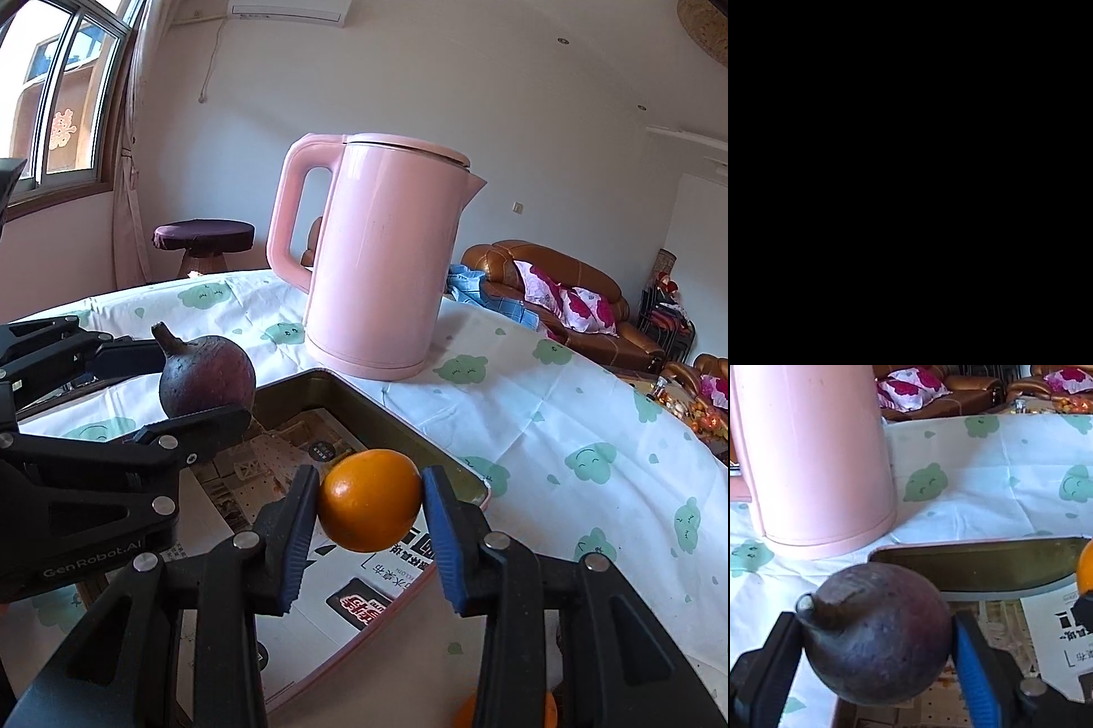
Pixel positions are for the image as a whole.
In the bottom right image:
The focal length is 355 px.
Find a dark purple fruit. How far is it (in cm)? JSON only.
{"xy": [880, 635], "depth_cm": 9.8}
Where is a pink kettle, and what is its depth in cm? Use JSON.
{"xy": [804, 412], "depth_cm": 25.8}
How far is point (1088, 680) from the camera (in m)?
0.15
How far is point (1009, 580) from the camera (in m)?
0.23
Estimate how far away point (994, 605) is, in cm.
22.3
